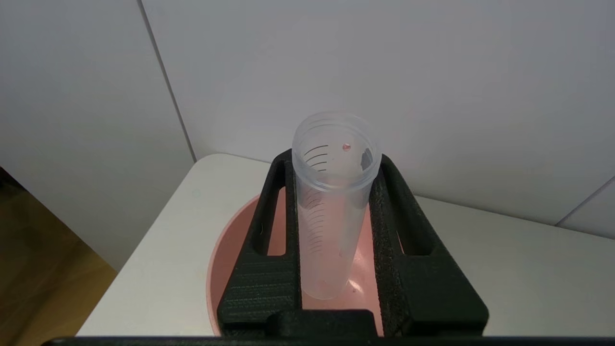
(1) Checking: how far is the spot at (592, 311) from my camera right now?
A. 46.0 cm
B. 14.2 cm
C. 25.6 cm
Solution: C.
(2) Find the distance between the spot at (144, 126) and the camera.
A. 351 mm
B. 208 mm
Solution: A.
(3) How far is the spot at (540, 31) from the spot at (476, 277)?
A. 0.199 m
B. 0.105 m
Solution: A.
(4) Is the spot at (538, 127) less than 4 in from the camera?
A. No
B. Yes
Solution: A.
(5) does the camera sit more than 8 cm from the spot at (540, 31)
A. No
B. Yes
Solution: B.
